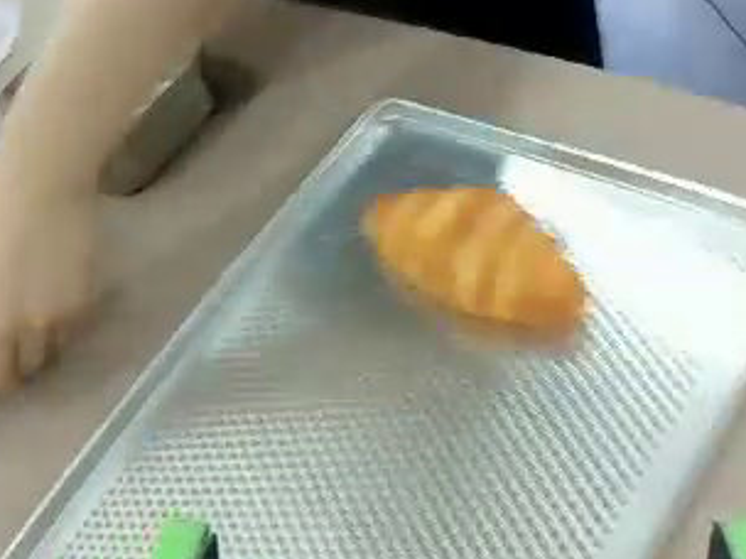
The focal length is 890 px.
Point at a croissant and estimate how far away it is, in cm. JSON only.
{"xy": [474, 251], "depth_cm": 45.6}
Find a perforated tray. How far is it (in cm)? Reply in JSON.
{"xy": [386, 520], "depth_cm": 42.8}
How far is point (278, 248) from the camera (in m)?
0.552
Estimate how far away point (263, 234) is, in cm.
54.7
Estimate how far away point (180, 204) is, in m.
0.604
